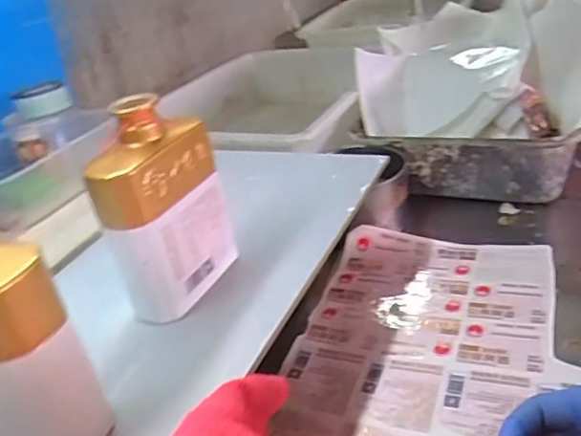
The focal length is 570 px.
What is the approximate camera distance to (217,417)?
333 millimetres

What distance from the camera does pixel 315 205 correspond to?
2.355 ft

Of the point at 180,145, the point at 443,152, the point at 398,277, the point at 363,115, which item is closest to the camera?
the point at 180,145

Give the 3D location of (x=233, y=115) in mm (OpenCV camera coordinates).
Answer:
(-127, -230, 1267)

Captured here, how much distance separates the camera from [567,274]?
0.603 meters

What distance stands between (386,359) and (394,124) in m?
0.555

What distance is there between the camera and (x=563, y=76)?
32.49 inches

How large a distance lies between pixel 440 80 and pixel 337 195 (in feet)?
1.004

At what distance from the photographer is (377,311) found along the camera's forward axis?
0.609 meters

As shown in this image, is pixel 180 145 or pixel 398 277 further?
pixel 398 277

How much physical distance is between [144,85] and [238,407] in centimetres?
82.4

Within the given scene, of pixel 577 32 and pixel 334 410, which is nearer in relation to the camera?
pixel 334 410

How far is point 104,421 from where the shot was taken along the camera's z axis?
364mm

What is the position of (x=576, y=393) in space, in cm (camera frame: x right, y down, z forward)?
(16.2, 9.9, 32.0)

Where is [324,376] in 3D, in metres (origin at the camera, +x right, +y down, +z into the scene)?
(0.032, 0.151, 0.541)

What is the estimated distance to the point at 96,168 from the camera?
409 millimetres

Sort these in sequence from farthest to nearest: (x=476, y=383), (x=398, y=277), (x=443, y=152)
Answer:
(x=443, y=152) > (x=398, y=277) > (x=476, y=383)

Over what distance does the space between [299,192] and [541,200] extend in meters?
0.313

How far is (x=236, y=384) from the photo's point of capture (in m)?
0.370

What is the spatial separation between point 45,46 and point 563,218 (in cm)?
72.2

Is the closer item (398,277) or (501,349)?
(501,349)

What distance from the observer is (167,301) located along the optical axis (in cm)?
45.1

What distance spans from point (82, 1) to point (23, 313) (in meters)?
0.670
